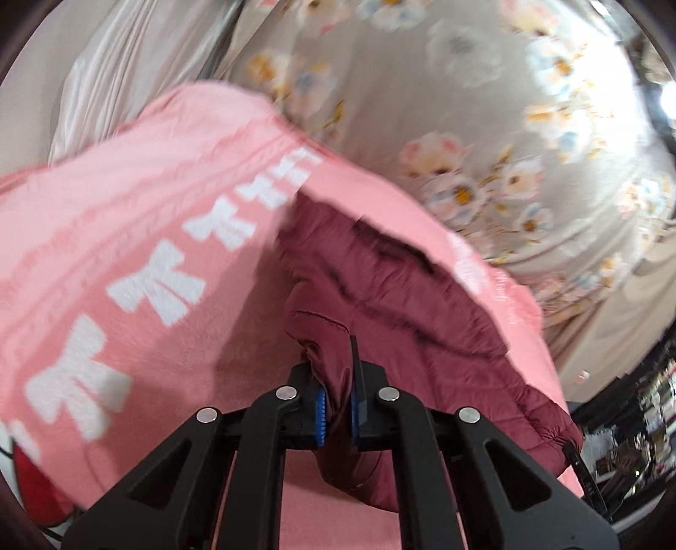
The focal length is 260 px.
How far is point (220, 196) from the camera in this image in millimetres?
392

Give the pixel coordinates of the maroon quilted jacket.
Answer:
(405, 313)

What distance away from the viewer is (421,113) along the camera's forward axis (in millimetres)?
593

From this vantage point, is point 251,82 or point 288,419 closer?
point 288,419

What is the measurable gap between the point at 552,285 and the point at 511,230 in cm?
36.5

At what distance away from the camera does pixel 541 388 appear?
51.8cm

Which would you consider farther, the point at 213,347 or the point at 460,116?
the point at 460,116

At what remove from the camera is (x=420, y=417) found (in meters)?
0.06

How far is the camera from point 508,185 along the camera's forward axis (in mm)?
687

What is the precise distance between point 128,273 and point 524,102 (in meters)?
0.94

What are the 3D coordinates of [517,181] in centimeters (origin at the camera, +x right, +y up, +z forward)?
(58.9, 30.7, 66.6)

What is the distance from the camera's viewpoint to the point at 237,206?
1.308ft

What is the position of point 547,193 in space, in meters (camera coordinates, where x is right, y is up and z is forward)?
(0.731, 0.281, 0.655)

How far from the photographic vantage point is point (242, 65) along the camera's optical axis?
55.5 centimetres

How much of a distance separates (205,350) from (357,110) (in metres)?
0.71

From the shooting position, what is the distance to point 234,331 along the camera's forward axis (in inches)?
9.86

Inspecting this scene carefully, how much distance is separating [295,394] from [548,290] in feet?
4.02

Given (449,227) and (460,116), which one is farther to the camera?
(449,227)
